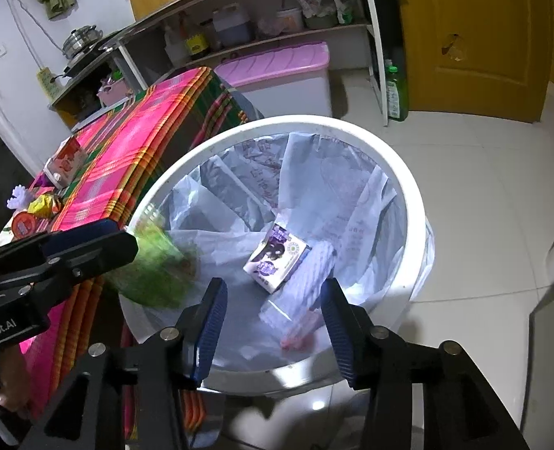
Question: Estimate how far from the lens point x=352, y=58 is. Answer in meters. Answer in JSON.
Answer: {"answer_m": 1.093}

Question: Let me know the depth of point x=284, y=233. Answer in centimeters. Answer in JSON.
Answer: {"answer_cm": 29.4}

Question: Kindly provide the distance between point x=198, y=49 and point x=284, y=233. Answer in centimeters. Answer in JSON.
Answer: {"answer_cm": 121.7}

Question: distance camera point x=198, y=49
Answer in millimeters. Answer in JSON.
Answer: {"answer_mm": 1011}

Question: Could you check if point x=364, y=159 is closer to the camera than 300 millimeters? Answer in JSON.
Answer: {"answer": true}

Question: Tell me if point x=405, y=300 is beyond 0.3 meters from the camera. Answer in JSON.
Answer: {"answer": false}

